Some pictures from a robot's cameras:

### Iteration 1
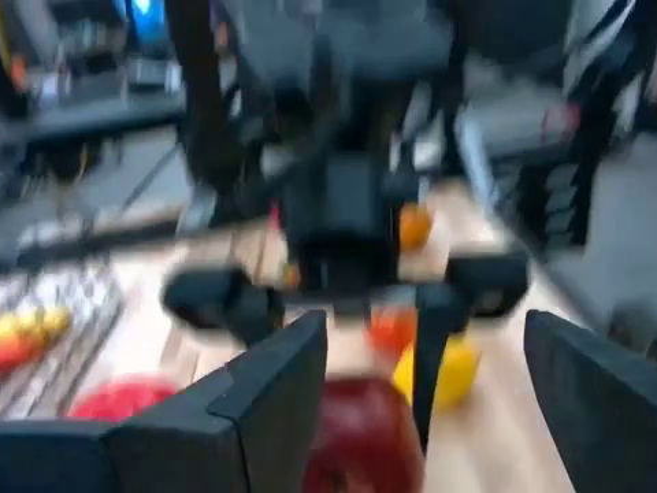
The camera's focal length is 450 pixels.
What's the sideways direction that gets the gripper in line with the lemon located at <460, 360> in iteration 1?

Right.


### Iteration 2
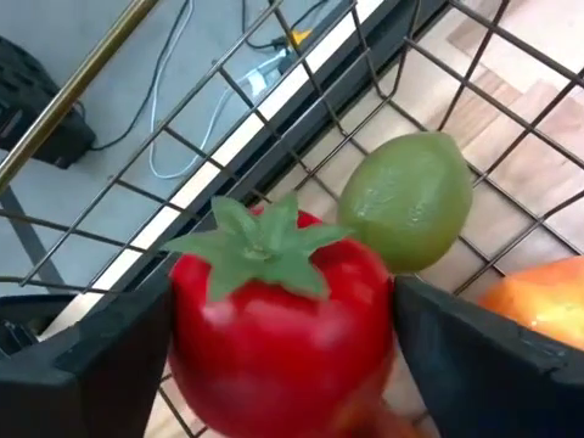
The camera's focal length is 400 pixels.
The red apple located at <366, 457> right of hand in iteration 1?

No.

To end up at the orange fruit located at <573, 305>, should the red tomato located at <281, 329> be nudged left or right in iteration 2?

Right.

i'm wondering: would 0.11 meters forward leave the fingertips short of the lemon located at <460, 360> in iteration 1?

Yes.

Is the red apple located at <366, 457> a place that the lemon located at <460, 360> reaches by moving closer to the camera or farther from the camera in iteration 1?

Closer.

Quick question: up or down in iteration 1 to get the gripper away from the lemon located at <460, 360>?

Up.

